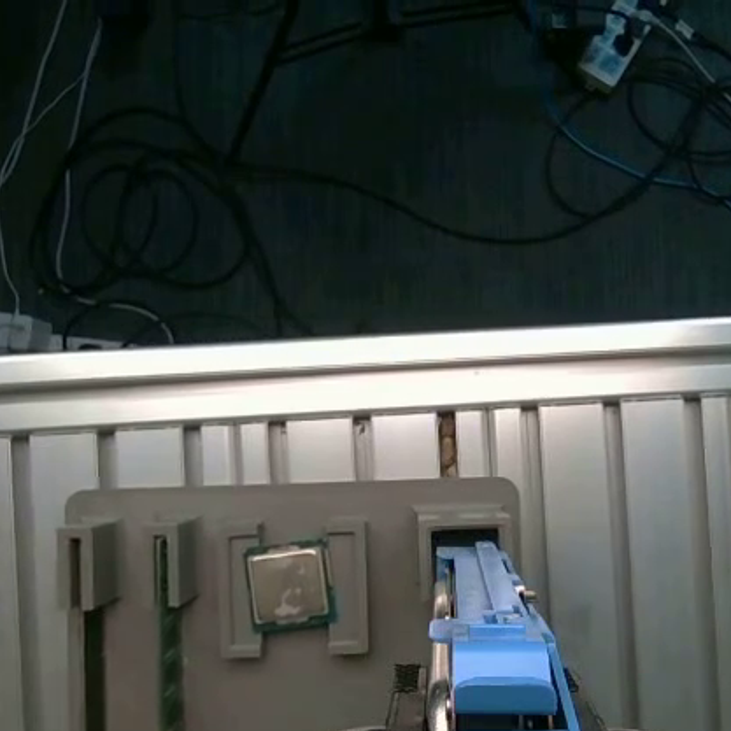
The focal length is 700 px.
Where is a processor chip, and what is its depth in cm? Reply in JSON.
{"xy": [290, 595], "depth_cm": 30.4}
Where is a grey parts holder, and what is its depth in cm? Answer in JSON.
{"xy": [286, 688], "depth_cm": 31.4}
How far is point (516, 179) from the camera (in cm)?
118.1
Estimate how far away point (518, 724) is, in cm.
12.3
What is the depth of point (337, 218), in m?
1.162
